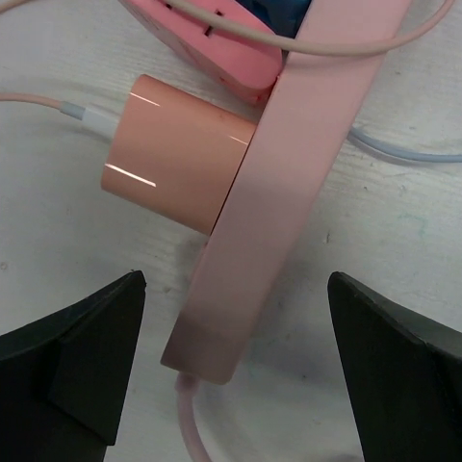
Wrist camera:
Quick one: fingertip distance to the pink socket strip located at x=320, y=91? Measure in centimetres.
Answer: Roughly 7.6 centimeters.
Tell me the sideways offset of the blue plug relative to the end effector. Measure in centimetres.
Answer: Right by 1.4 centimeters.
Give the along-axis distance from the fingertip plane to the blue plug. Measure in centimetres.
Answer: Roughly 4.3 centimeters.
